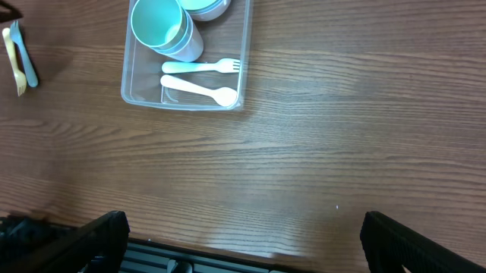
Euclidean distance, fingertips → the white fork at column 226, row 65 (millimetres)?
366 mm.
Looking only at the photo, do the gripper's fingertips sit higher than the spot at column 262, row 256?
Yes.
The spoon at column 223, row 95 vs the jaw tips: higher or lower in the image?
Higher.
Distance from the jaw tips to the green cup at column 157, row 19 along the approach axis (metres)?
0.334 m.
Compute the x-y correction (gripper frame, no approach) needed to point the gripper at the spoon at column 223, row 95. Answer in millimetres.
32 mm to the left, 42 mm down.
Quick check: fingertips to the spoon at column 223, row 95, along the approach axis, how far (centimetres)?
34.5 cm.
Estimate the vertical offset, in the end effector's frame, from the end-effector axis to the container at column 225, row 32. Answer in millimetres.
55 mm up.
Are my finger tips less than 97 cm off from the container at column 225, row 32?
Yes.
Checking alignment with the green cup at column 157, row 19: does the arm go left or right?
Left.
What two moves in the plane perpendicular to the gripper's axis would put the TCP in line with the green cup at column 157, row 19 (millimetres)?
127 mm to the left, 77 mm up.
